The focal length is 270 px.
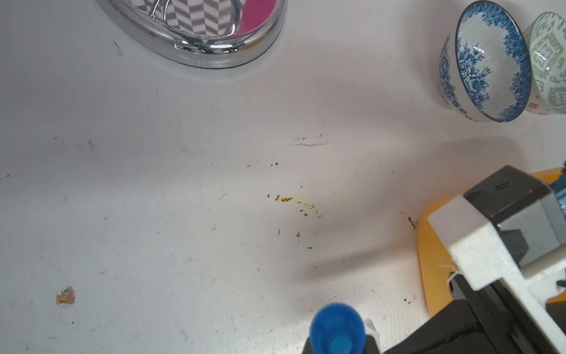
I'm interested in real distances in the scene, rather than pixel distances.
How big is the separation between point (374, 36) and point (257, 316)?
0.962ft

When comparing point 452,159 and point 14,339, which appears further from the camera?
point 452,159

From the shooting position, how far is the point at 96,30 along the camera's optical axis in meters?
0.22

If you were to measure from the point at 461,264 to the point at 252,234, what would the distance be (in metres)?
0.17

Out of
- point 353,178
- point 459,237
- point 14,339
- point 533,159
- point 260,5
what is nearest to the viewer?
point 459,237

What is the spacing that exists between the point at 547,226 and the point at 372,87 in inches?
8.62

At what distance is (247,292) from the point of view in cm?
22.9

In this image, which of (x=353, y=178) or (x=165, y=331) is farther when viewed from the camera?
(x=353, y=178)

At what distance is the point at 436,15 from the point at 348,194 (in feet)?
0.83

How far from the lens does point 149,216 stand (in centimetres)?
21.6

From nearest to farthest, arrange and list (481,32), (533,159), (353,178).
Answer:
(353,178) → (481,32) → (533,159)

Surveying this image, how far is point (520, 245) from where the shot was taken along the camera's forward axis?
0.10 meters

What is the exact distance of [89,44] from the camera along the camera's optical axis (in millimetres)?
218

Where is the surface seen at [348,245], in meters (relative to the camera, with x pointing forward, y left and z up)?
(0.258, -0.067, -0.065)

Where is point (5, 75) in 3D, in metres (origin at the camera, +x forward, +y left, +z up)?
(0.204, 0.176, 0.061)

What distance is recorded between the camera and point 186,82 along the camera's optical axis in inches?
9.17

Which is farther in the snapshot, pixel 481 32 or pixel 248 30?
pixel 481 32

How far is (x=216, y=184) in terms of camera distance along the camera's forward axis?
23.1 centimetres

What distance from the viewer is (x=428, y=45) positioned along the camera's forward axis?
12.28 inches

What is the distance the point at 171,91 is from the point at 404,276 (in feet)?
0.92

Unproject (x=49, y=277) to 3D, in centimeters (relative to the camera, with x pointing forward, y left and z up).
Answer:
(19.8, 15.2, -6.3)

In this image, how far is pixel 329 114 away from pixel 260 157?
0.08 m

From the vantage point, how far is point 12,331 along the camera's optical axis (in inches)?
7.52
